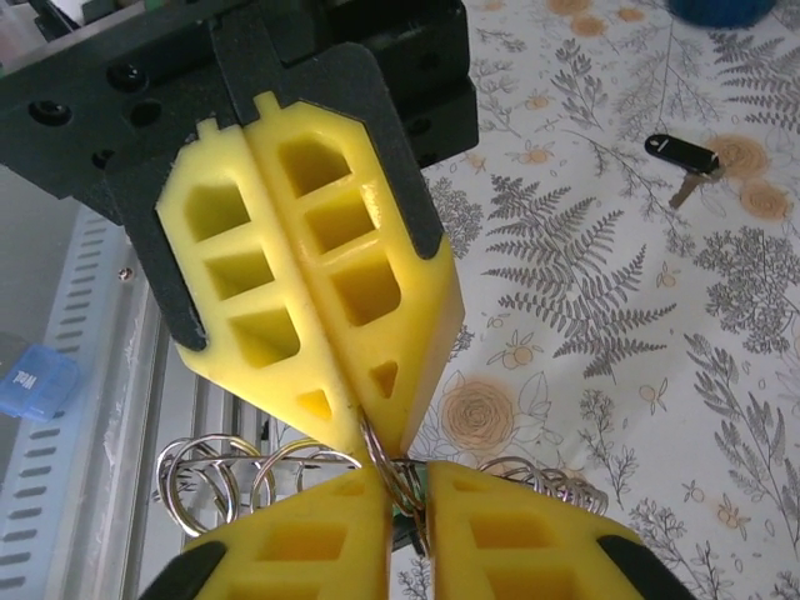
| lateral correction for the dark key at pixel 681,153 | Right. |
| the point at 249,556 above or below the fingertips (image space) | Below. |
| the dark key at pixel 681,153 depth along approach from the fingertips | 10.6 inches. |
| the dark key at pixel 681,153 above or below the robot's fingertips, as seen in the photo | Above. |
